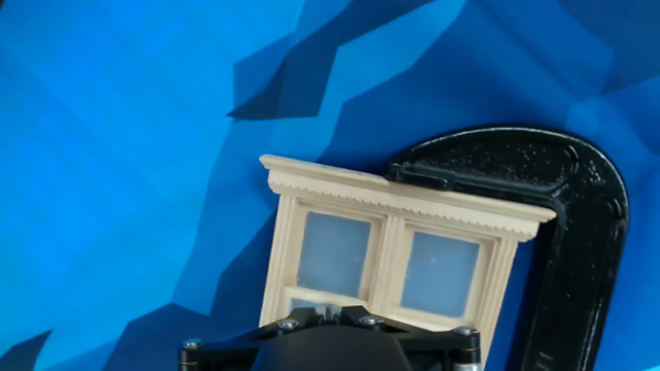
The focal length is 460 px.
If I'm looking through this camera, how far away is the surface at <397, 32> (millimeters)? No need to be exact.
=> 265 millimeters
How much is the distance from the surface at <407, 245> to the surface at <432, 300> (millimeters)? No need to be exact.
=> 37 millimeters
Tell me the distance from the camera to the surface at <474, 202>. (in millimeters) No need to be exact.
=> 261 millimeters
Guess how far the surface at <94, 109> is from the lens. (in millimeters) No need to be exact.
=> 283 millimeters
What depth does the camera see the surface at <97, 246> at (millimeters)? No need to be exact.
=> 295 millimeters
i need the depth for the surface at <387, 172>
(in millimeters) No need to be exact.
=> 268 millimeters
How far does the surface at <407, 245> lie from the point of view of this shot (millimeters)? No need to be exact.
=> 276 millimeters
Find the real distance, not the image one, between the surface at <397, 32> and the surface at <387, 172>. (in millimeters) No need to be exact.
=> 80 millimeters
